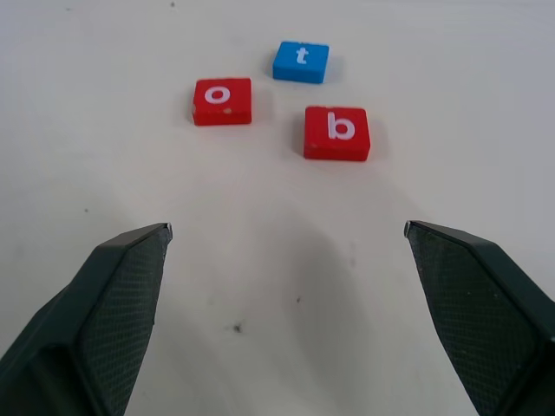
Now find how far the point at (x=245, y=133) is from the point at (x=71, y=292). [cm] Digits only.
13.8
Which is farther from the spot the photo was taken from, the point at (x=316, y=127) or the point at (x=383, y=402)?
point at (x=316, y=127)
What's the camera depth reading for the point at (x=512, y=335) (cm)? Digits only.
6.1
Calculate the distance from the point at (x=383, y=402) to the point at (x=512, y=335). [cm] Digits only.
5.5
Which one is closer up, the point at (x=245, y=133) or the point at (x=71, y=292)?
point at (x=71, y=292)
